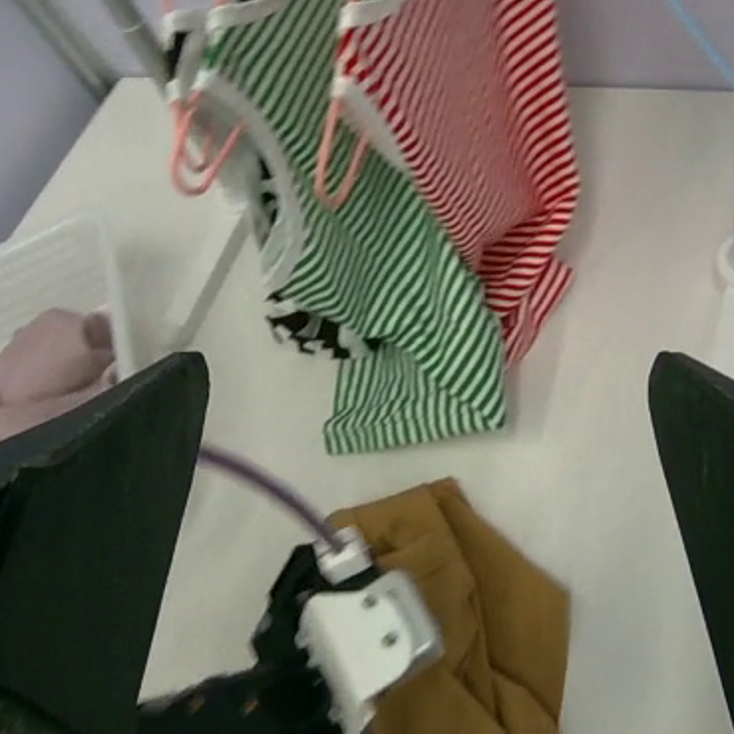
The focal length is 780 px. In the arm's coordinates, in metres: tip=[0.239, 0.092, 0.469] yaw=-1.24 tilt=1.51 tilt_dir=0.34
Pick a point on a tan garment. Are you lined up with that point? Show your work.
Tan garment: at (496, 683)
Going straight down, the gripper lands at: (618, 699)
Error right in the image ≈ -0.075 m
Error up in the image ≈ 0.009 m
Image right, in the arm's axes = (cos(yaw), sin(yaw)) = (cos(-1.24), sin(-1.24)) = (0.325, -0.946)
Image up, in the arm's axes = (-sin(yaw), cos(yaw)) = (0.946, 0.325)
Move = error right × image right + error up × image up = -0.075 × (0.325, -0.946) + 0.009 × (0.946, 0.325) = (-0.016, 0.074) m
Goal = tip + move = (0.239, 0.092) + (-0.016, 0.074) = (0.223, 0.166) m
Distance to move = √((-0.016)² + 0.074²) = 0.076 m
Lined up (within 0.02 m)? 0.076 ≥ 0.02, so no
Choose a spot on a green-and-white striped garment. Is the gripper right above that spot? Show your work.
Green-and-white striped garment: at (380, 271)
Going straight down, the gripper lands at: (618, 699)
Error right in the image ≈ -0.126 m
Error up in the image ≈ 0.272 m
Image right, in the arm's axes = (cos(yaw), sin(yaw)) = (cos(-1.24), sin(-1.24)) = (0.325, -0.946)
Image up, in the arm's axes = (-sin(yaw), cos(yaw)) = (0.946, 0.325)
Move = error right × image right + error up × image up = -0.126 × (0.325, -0.946) + 0.272 × (0.946, 0.325) = (0.216, 0.208) m
Goal = tip + move = (0.239, 0.092) + (0.216, 0.208) = (0.455, 0.300) m
Distance to move = √(0.216² + 0.208²) = 0.300 m
Lined up (within 0.02 m)? 0.300 ≥ 0.02, so no
